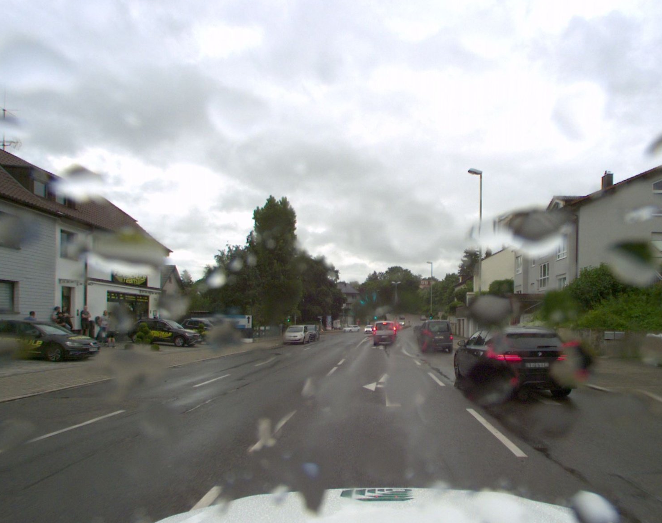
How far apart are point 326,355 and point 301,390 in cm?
1239

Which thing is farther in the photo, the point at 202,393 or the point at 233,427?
the point at 202,393

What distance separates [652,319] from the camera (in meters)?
16.6

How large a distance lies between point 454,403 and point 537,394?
1.70 metres

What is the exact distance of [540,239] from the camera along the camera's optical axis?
121 feet

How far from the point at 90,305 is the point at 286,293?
2405 centimetres

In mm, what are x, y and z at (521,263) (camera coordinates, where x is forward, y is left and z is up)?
(40579, -18292, -270)

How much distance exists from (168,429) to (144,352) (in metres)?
15.9

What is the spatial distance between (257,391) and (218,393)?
89 cm

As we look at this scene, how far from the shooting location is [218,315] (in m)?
36.2

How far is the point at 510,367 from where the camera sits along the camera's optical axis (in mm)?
7834

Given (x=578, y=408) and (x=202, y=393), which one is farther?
(x=202, y=393)

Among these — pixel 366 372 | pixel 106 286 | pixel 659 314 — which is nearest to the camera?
pixel 366 372

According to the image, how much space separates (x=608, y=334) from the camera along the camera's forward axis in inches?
660

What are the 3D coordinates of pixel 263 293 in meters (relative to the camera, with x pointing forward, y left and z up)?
(43.20, 6.43, -3.23)

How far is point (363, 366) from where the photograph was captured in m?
15.7

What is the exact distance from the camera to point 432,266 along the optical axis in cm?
6119

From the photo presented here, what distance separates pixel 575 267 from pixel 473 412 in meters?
26.8

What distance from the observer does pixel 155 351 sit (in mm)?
22229

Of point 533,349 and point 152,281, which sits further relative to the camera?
point 152,281

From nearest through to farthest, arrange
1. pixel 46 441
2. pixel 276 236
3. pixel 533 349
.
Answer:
pixel 46 441 → pixel 533 349 → pixel 276 236

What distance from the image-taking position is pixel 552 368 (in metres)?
7.70

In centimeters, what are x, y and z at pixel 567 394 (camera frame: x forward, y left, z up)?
(706, -415, -228)
